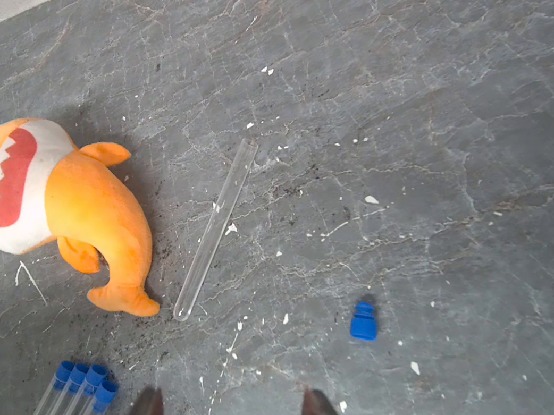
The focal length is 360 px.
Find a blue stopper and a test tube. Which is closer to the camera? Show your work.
Blue stopper: at (365, 325), depth ≈ 22.5 cm
Test tube: at (248, 148), depth ≈ 31.3 cm
Depths: 22.5 < 31.3
Closer to the camera: blue stopper
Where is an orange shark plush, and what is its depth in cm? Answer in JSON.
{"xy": [42, 192], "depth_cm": 29.8}
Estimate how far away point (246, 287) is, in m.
0.28
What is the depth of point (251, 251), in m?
0.28
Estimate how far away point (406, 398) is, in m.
0.22
